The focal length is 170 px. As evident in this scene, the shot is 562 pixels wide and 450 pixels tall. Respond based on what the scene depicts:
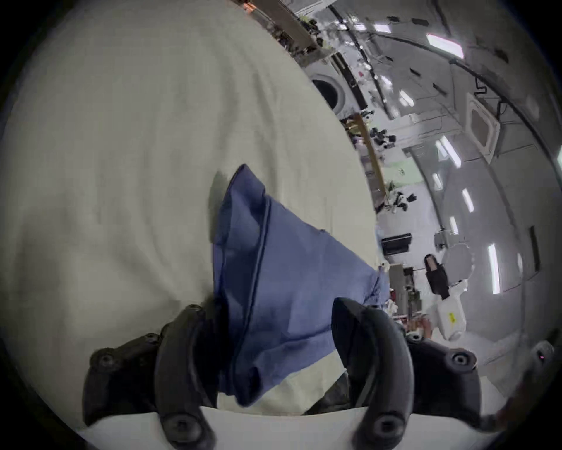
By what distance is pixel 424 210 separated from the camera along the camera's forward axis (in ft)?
13.372

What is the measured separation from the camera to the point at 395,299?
9.089 ft

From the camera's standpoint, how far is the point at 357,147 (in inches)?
155.63

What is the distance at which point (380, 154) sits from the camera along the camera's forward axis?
3.830m

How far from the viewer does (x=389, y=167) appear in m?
4.605

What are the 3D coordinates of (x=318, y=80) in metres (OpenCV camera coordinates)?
(0.302, -1.160, 0.985)

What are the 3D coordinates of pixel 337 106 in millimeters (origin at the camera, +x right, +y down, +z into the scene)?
(495, -1038, 1163)

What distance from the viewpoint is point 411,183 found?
395.0cm

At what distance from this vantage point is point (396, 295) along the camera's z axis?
281.4cm

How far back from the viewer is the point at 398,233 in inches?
172.62

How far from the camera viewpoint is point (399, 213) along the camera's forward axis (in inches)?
164.73

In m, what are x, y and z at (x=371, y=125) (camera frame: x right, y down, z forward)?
(3.724, -4.114, 5.423)
